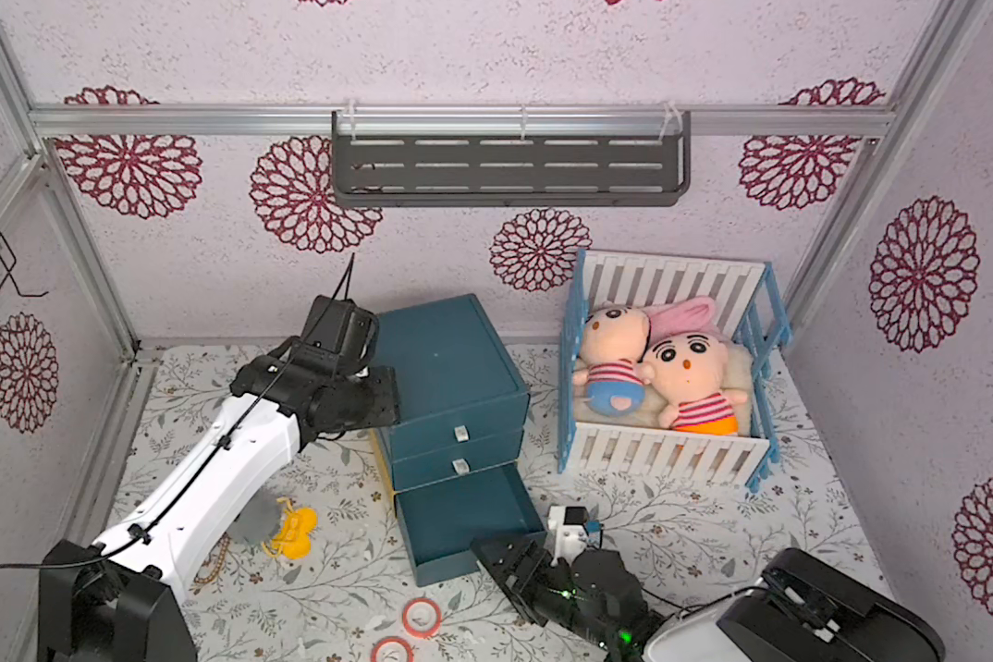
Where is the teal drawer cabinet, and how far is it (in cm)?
(450, 462), 94.0 cm
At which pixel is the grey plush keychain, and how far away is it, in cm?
(259, 522), 94.5 cm
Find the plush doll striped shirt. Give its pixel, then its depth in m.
(688, 371), 0.998 m
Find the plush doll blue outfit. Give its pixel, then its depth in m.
(614, 338), 1.046 m
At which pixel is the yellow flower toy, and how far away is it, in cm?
(294, 540), 98.9 cm
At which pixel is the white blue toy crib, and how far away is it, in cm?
(746, 295), 109.0 cm
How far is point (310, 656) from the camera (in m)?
0.884
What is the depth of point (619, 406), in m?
1.020
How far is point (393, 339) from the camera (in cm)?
93.2
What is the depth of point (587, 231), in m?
1.129
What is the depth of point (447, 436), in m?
0.872
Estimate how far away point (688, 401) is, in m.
1.008
